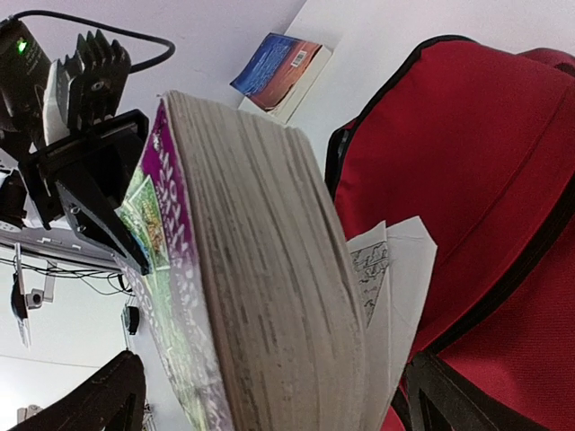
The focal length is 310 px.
Measured in 3D, the distance from the surface at (162, 18) to the surface at (243, 99) is 25.7 centimetres.
Along the camera's viewing axis, the surface at (513, 160) is 15.5 centimetres out.
The surface at (330, 44) is more remote from the camera than the surface at (241, 161) by 38.8 centimetres.
How much farther the surface at (243, 99) is than the surface at (367, 132) from the camera: 37.1 centimetres.
From the surface at (241, 161) to the surface at (513, 160) it is 17.5 centimetres.
In camera coordinates, the surface at (162, 18) has a depth of 48.1 centimetres.
The surface at (512, 309) appears at a camera distance of 10.9 centimetres.
